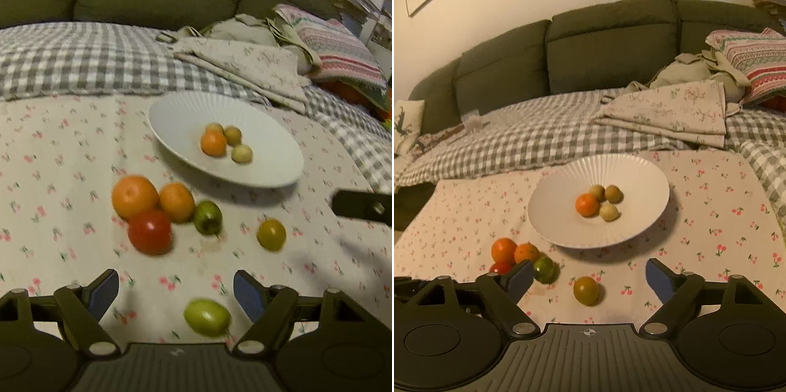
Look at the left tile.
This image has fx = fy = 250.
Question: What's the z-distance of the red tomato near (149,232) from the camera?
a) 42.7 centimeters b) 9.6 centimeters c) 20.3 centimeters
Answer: c)

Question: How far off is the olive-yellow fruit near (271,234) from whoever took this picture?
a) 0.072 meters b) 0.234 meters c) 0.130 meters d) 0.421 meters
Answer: b)

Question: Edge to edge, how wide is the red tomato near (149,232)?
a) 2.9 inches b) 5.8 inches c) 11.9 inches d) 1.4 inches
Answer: d)

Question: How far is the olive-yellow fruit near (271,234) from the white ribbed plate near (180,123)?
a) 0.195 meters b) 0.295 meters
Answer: a)

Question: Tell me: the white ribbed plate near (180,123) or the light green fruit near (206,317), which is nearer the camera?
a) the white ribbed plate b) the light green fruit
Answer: b)

